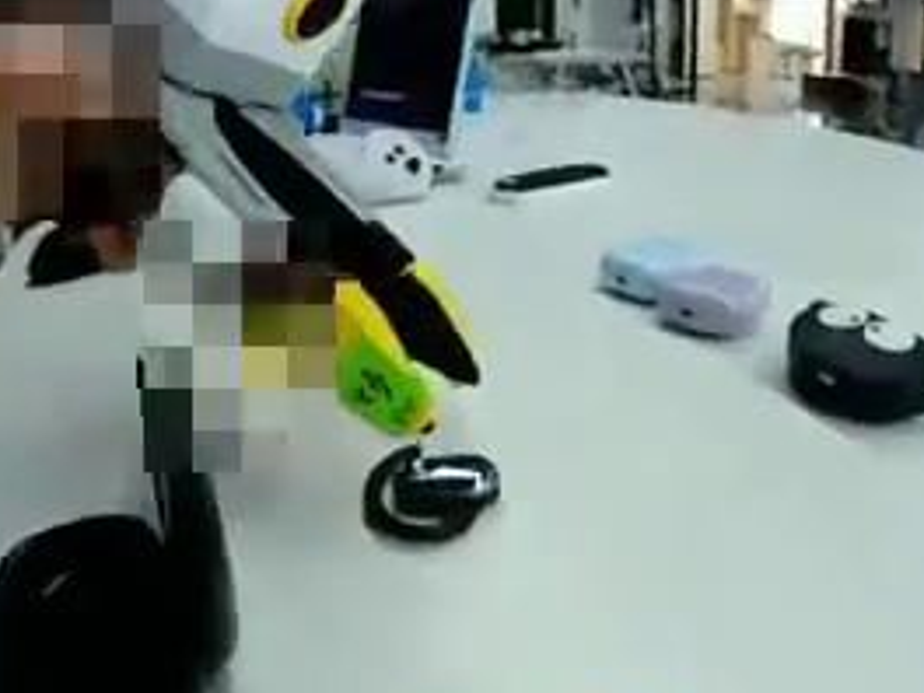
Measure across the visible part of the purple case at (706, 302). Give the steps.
True span ≈ 5.2 cm
Edges: (659, 302), (768, 302)
Span in the image = 768 − 659 = 109 px
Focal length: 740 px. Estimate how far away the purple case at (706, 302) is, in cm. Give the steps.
Distance from the camera = focal length × true span / span in the image = 740 × 5.2 / 109 = 35.3 cm
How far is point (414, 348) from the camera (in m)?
0.261
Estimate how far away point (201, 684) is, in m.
0.145
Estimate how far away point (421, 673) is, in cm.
16.7
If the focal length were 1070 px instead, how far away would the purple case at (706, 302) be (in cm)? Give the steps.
Distance from the camera = focal length × true span / span in the image = 1070 × 5.2 / 109 = 51.0 cm
